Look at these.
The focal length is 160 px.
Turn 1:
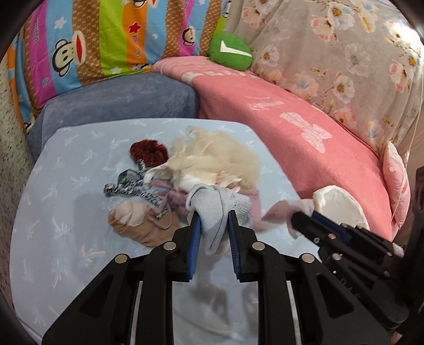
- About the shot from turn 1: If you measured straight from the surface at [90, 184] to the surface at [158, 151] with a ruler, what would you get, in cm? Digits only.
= 15.8
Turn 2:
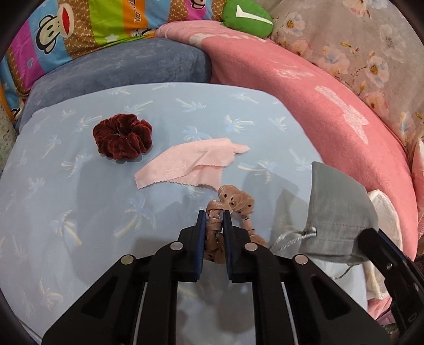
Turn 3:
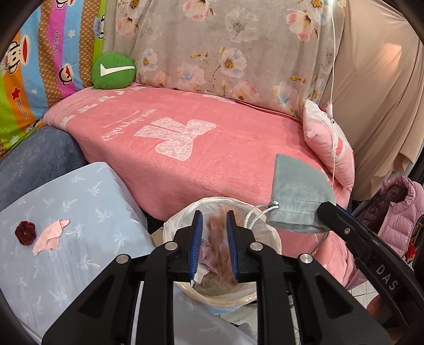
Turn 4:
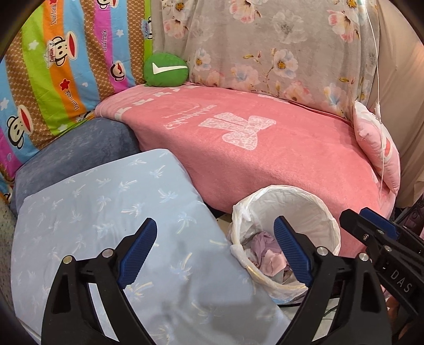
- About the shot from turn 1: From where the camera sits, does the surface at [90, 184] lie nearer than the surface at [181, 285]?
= no
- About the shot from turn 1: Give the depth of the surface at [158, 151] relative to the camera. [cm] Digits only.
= 31.6
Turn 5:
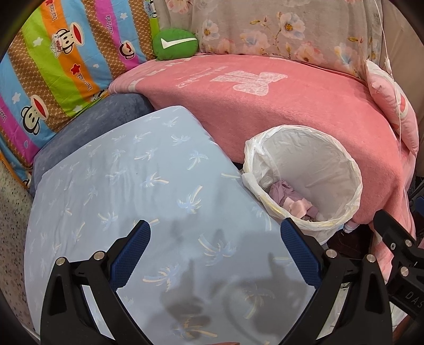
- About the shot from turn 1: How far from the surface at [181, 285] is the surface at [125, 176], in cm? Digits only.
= 20.1
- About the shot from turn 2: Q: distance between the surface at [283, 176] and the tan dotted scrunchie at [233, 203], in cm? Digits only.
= 11.6
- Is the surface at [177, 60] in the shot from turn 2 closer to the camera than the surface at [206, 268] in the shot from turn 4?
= no
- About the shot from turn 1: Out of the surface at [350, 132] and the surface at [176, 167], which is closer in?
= surface at [176, 167]
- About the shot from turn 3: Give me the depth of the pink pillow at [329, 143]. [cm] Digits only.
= 51.4
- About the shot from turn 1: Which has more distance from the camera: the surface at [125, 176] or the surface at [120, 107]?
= surface at [120, 107]
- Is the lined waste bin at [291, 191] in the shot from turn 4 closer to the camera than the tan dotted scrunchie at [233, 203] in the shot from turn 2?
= no
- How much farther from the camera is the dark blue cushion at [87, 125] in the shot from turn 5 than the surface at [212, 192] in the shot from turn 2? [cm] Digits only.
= 40.0
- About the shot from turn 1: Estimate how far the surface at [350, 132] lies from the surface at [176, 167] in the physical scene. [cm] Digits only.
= 111.7
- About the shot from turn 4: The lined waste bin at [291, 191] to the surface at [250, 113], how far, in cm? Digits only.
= 41.6
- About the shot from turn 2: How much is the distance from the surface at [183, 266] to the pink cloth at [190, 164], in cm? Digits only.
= 13.1
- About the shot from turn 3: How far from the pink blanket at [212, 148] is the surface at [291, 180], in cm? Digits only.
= 37.4
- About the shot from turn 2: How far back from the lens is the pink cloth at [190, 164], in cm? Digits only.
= 18.7
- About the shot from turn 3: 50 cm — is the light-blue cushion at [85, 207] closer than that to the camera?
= yes
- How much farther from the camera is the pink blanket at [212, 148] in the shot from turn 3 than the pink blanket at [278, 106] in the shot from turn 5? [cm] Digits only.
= 13.6
